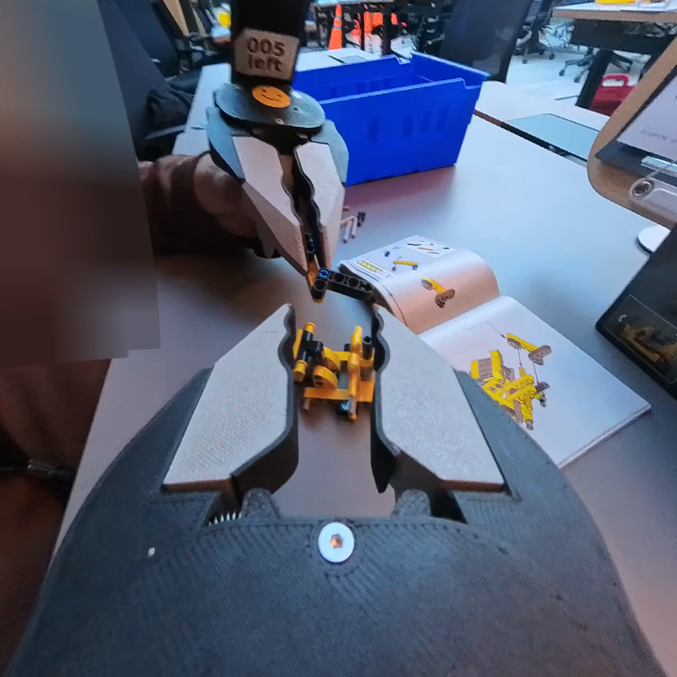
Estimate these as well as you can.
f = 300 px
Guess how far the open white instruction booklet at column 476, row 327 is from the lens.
0.237 m
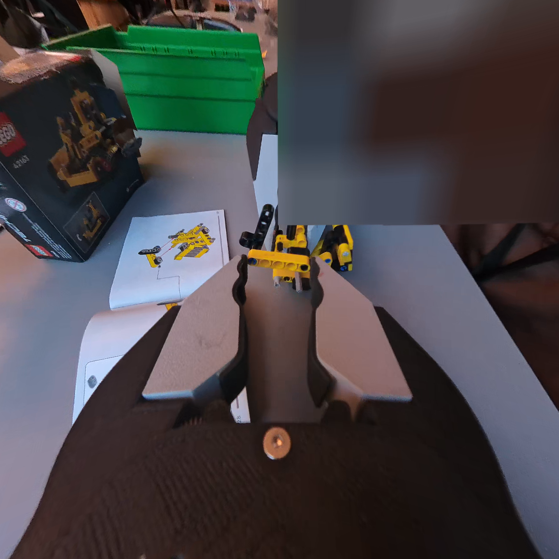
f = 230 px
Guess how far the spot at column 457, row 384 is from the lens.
0.171 m
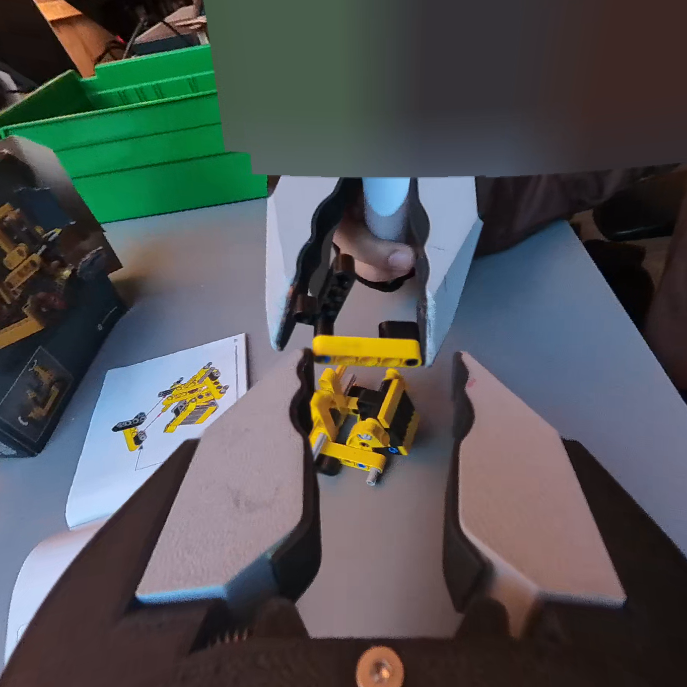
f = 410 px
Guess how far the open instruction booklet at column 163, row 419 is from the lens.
0.262 m
